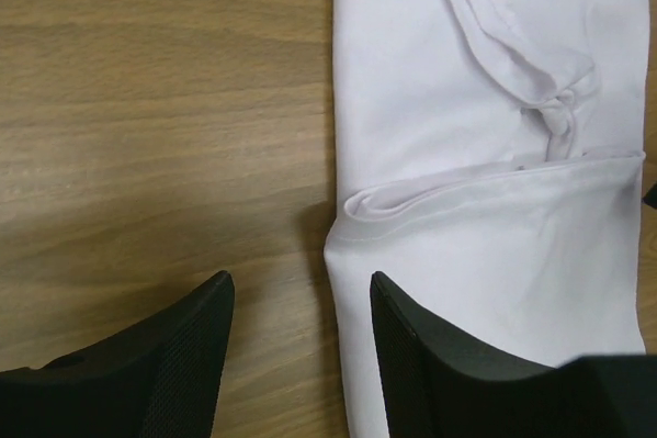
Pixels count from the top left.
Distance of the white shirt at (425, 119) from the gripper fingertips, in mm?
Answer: 105 mm.
